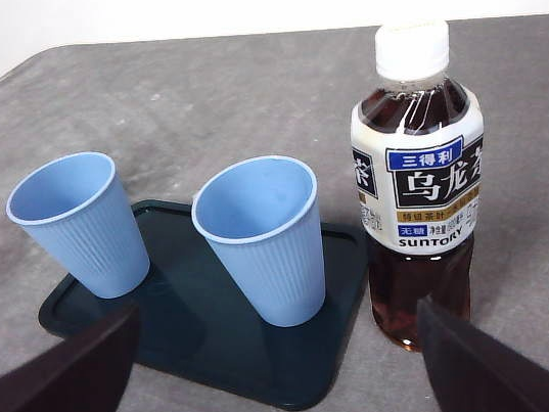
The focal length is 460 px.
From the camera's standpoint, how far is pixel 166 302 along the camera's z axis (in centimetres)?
37.9

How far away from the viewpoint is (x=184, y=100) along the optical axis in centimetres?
63.9

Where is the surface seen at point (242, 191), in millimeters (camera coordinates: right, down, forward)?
(-22, -10, 326)

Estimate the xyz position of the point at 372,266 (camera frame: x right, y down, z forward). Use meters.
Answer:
(0.061, 0.037, 0.284)

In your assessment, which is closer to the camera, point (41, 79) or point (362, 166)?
point (362, 166)

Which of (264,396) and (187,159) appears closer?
(264,396)

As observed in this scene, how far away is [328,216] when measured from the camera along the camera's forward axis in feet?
1.372

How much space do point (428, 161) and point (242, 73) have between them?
1.650 ft

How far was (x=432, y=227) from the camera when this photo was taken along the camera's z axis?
23.1 cm

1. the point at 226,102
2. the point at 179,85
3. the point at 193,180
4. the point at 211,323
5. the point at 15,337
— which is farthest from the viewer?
the point at 179,85

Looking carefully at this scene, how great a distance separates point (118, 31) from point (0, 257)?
515 millimetres

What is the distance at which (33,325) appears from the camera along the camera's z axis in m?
0.397

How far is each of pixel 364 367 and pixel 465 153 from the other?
6.63 inches

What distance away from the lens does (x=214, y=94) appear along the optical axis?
634mm

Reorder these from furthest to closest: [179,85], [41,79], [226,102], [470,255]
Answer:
[41,79], [179,85], [226,102], [470,255]

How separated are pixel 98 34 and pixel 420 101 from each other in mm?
803

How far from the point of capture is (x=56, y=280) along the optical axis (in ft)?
1.410

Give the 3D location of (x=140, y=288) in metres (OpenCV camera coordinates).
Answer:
(-0.114, 0.071, 0.395)

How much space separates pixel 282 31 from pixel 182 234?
44.5 centimetres

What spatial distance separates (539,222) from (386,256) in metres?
0.180

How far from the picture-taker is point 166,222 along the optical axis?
1.488 ft

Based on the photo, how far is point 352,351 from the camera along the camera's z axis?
1.051 feet

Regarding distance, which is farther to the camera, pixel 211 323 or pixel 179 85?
pixel 179 85
